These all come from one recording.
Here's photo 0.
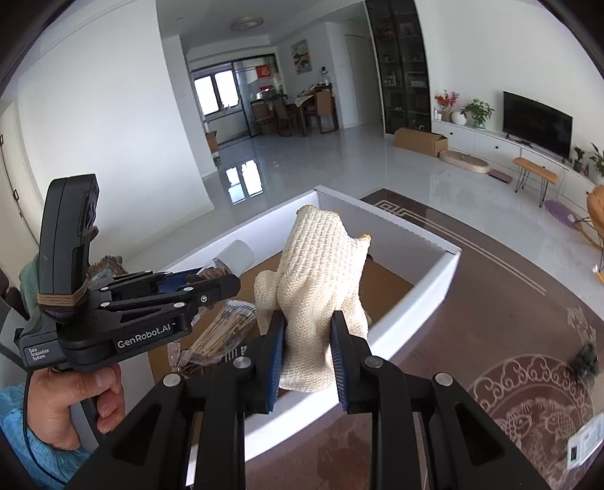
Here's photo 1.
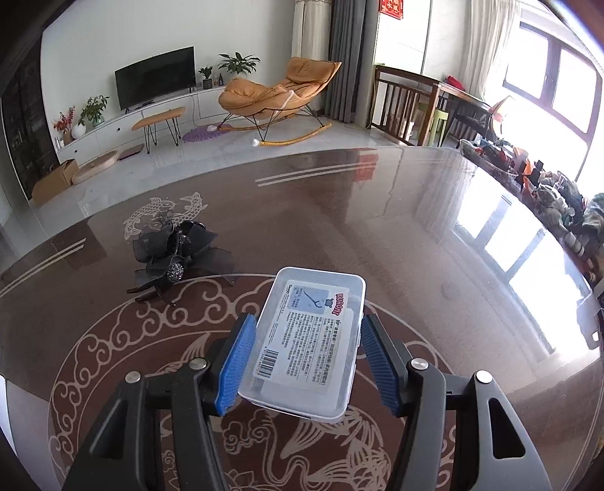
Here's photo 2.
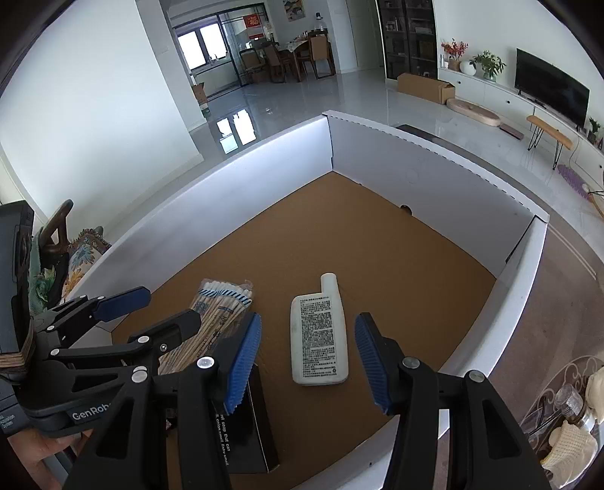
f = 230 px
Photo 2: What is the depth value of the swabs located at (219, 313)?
197 millimeters or so.
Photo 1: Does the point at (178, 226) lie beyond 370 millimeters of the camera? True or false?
false
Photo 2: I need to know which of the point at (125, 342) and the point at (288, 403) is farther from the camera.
The point at (125, 342) is further.
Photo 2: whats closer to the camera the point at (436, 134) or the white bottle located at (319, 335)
Pretty sure it's the white bottle located at (319, 335).
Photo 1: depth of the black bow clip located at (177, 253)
The black bow clip located at (177, 253) sits about 165 millimeters away.
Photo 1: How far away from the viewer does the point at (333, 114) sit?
2169 millimeters from the camera.
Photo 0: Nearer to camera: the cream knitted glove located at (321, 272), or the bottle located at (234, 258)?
That's the cream knitted glove.
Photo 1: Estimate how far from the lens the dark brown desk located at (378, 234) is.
It's roughly 234 millimeters from the lens.
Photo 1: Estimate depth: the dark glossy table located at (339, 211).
Roughly 254 millimeters from the viewpoint.
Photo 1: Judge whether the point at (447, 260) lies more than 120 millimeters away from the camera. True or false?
true
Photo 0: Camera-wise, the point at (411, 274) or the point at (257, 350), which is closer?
The closer one is the point at (257, 350).
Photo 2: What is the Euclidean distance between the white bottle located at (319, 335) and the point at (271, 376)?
Straight line: 58 millimeters.
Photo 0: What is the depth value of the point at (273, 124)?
It's about 4408 millimeters away.
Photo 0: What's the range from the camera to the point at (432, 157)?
Around 2240 millimeters.
